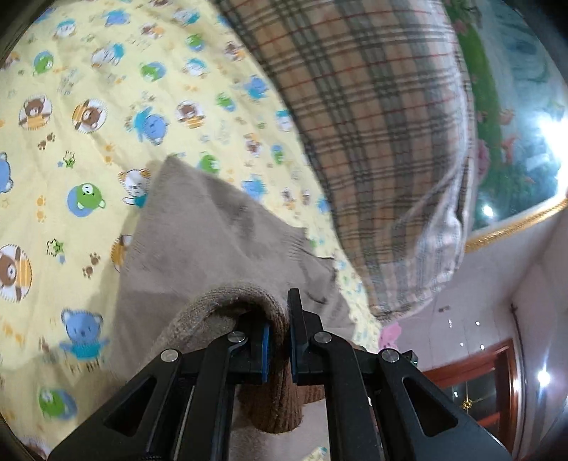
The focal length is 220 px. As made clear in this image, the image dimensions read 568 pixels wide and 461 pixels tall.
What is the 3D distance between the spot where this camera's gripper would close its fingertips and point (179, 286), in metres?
0.073

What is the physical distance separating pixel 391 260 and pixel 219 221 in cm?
51.4

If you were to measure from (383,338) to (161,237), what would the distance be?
1.340 m

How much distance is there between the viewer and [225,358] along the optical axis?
0.066 metres

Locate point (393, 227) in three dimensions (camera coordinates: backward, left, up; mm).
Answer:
(-449, -259, 26)

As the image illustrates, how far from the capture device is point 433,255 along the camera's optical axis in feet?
1.856

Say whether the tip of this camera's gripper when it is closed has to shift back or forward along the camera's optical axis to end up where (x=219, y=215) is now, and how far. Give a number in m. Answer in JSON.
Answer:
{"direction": "forward", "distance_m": 0.057}

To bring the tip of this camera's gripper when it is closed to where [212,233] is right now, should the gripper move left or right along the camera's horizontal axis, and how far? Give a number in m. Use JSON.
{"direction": "left", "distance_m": 0.055}

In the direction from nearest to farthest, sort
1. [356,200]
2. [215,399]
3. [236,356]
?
[215,399] < [236,356] < [356,200]

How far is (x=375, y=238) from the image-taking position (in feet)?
1.585

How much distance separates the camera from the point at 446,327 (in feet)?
4.505

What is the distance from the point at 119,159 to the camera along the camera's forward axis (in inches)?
4.98

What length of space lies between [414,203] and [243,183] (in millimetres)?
352

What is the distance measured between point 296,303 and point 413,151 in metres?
0.346

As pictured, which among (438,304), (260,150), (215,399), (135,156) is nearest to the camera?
(215,399)

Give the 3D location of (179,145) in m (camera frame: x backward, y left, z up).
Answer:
(-0.170, 0.090, 0.083)

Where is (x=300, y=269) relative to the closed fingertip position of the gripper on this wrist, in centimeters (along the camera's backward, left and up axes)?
(-15.8, -2.8, -0.6)

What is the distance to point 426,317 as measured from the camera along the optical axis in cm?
141.4

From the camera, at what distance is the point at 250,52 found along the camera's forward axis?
0.730 ft

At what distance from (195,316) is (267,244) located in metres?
0.153

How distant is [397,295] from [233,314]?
2.550 feet

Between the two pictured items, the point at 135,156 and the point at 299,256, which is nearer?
the point at 135,156

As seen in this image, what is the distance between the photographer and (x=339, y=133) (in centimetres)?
30.9

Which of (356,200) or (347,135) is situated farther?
(356,200)

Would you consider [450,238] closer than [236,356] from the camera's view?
No

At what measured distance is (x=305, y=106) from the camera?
282 millimetres

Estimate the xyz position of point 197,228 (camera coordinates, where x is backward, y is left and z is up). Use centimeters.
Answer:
(-16.4, 6.4, 0.8)
